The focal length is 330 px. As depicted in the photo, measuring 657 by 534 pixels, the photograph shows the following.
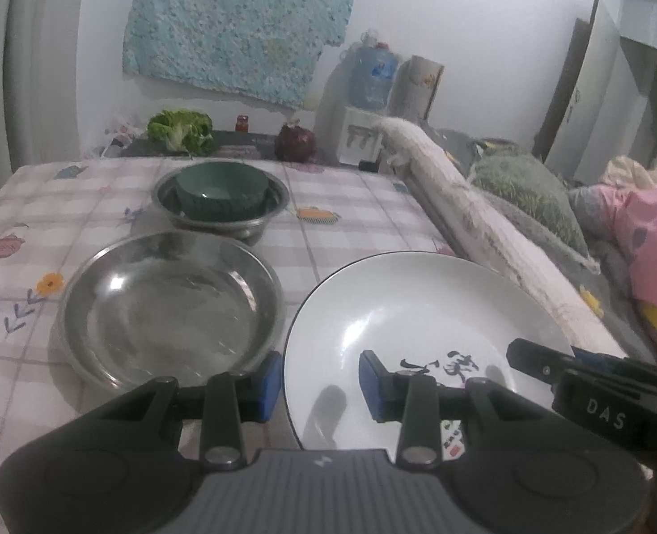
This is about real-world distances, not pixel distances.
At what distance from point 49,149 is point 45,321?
68.41 inches

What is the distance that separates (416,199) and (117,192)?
1.738 ft

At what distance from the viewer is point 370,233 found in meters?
0.473

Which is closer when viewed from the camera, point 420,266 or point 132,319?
point 420,266

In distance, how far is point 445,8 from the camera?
1.617 m

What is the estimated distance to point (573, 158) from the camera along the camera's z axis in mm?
2198

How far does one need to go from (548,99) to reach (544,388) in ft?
9.603

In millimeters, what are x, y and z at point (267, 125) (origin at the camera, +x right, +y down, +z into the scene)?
(-400, -946, 2060)

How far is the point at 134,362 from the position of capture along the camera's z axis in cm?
23.2

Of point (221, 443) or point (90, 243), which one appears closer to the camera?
point (221, 443)

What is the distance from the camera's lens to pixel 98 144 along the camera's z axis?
61.06 inches

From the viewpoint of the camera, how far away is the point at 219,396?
8.4 centimetres

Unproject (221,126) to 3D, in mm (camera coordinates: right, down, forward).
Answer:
(-705, -939, 1995)

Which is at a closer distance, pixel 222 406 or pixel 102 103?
pixel 222 406

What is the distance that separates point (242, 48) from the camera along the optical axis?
5.564 feet

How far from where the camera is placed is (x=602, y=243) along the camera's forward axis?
1.980 feet

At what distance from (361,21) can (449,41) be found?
0.613 metres

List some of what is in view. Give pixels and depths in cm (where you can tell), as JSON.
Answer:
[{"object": "shallow steel plate", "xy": [170, 306], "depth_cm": 28.8}, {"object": "steel bowl", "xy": [166, 198], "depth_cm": 36.4}, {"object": "green bowl", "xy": [220, 190]}, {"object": "white plate", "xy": [409, 314], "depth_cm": 20.4}, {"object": "checked tablecloth", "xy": [363, 198], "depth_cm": 56.5}, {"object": "lettuce", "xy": [181, 128], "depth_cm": 65.9}]
